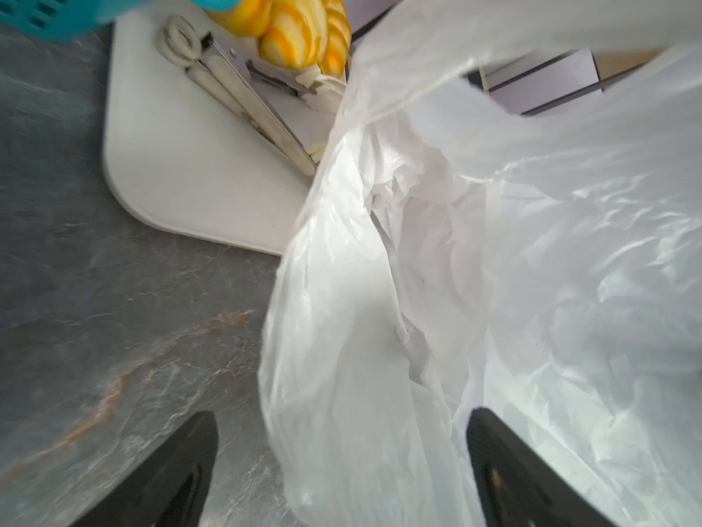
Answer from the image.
Between the spot at pixel (19, 453) and the spot at pixel (532, 485), the one lying at greater depth is the spot at pixel (19, 453).
From the viewpoint of this photo, the spot at pixel (106, 142) is 15cm away.
Between the spot at pixel (59, 255) and the spot at pixel (160, 50), the one that comes first in depth is the spot at pixel (59, 255).
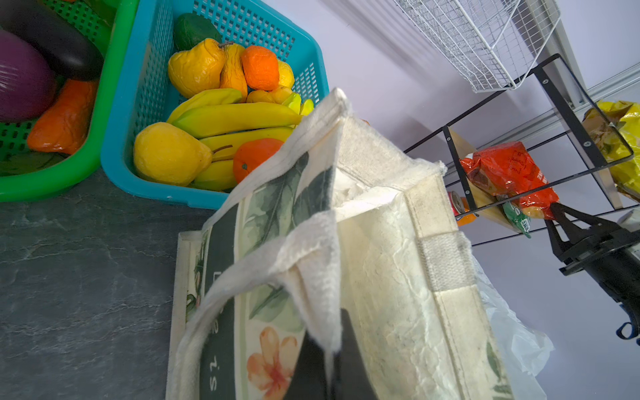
Between the spot at pixel (564, 212) and the spot at pixel (499, 368), the one lying at greater depth is the spot at pixel (564, 212).
From the viewpoint of this photo, the spot at pixel (405, 272) is 17cm away.
Between the spot at pixel (230, 27) and the spot at pixel (552, 294), the one that comes first in depth is the spot at pixel (230, 27).
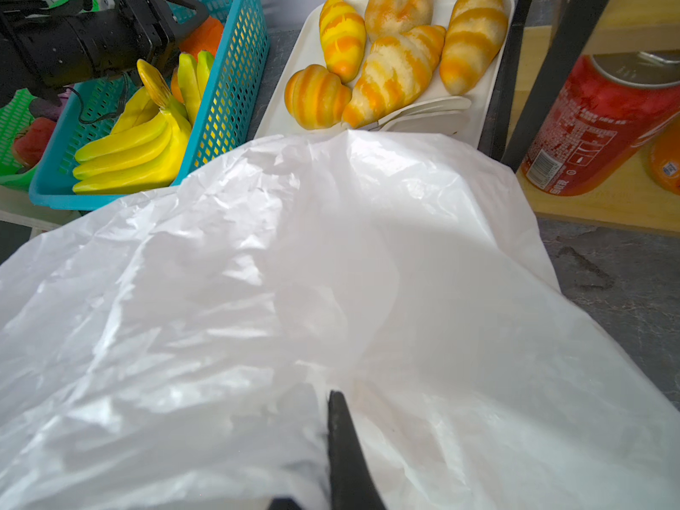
Between the spot at pixel (300, 100) and the spot at pixel (564, 234), the one lying at greater depth is the spot at pixel (300, 100).
From the viewpoint of this photo, the spot at pixel (52, 22) is 26cm away.
Between the spot at pixel (424, 63) and the spot at pixel (573, 107), the one that comes first in depth is the spot at pixel (573, 107).
